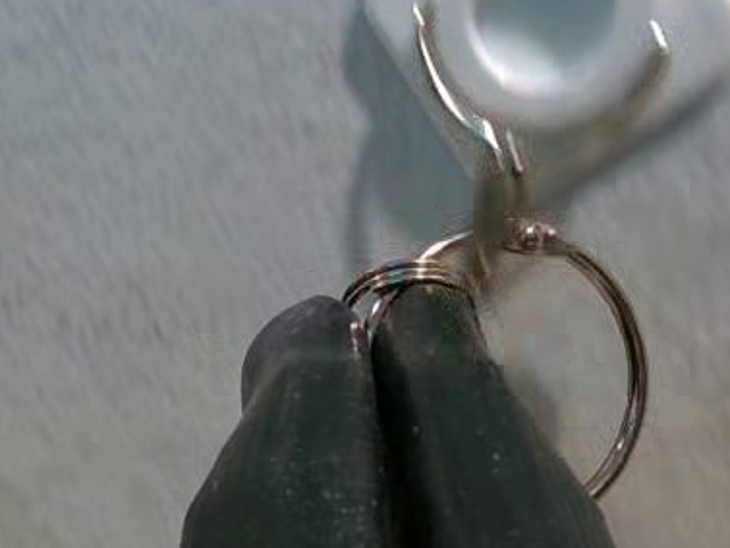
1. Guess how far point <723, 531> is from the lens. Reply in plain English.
I'd say 0.12 m.
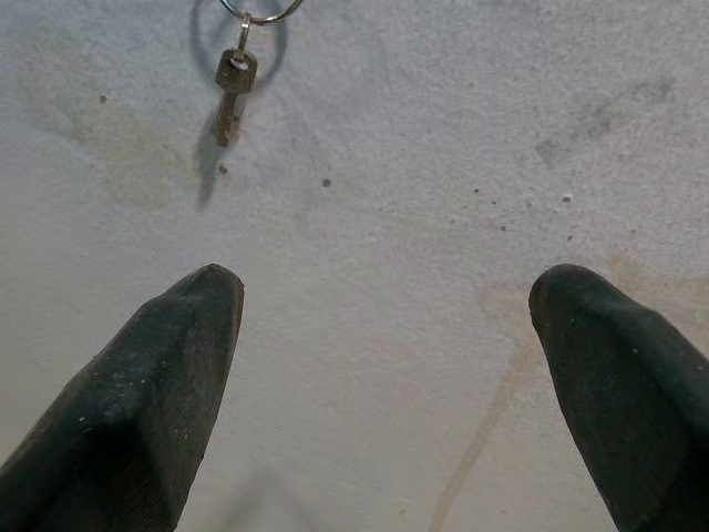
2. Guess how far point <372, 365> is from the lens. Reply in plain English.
I'd say 0.25 m.
